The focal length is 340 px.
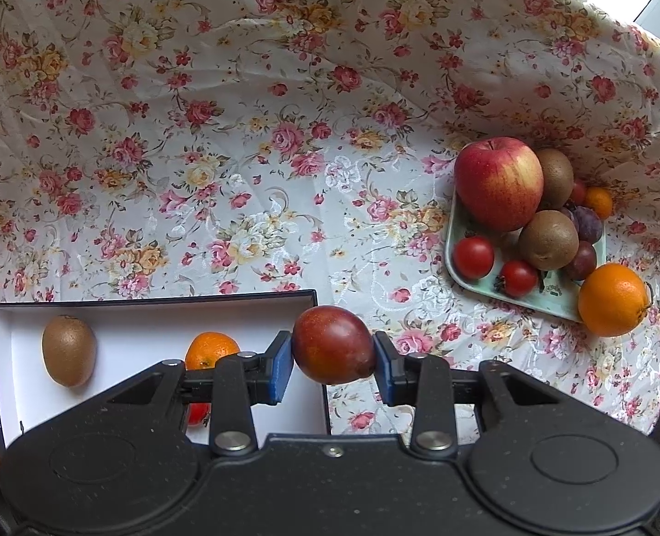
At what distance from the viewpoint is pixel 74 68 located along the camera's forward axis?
173mm

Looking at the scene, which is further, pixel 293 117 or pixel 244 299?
pixel 293 117

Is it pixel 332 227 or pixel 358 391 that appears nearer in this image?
pixel 358 391

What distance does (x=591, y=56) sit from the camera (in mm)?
175

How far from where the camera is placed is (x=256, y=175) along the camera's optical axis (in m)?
0.276

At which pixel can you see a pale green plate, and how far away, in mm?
[538,298], 260 mm

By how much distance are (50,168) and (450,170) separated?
36.5 cm

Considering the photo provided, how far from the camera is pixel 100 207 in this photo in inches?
10.35

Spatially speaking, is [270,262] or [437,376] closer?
[437,376]

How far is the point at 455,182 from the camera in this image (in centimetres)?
25.5

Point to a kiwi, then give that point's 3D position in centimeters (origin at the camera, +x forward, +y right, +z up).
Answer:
(69, 356), at (19.2, -19.2, -6.7)

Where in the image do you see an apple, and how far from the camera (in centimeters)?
(499, 183), 21.5 centimeters

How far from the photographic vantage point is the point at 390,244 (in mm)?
267

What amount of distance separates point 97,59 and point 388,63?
0.765 feet

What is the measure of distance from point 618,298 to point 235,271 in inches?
12.04

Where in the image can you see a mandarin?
(212,349)

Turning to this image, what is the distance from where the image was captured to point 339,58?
236 mm

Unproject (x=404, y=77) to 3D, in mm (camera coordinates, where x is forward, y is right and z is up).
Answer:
(252, 62, 160)

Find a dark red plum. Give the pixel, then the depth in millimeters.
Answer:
[333, 345], 125 millimeters

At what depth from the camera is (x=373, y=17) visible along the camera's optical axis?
0.200m

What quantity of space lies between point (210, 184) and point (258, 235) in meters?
0.064

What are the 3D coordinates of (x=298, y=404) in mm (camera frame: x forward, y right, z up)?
(231, -23, -98)

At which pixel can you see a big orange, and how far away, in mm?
[613,299], 202 mm
